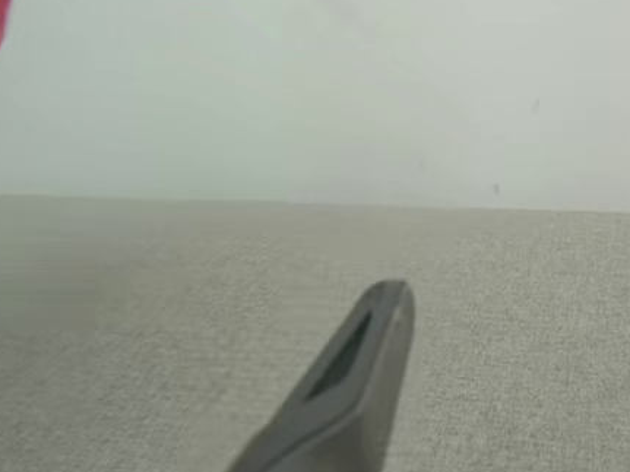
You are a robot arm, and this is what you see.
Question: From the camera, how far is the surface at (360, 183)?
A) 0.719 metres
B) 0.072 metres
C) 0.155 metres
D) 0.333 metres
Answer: A) 0.719 metres

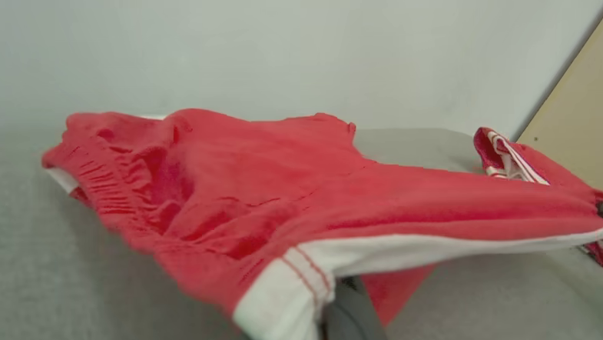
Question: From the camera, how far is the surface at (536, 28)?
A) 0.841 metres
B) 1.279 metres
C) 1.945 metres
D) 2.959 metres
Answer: A) 0.841 metres

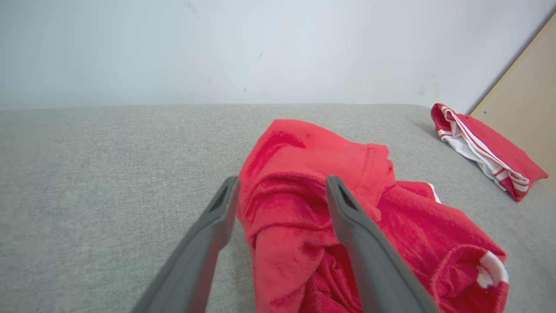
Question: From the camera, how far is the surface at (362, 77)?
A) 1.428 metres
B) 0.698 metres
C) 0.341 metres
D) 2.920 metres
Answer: B) 0.698 metres

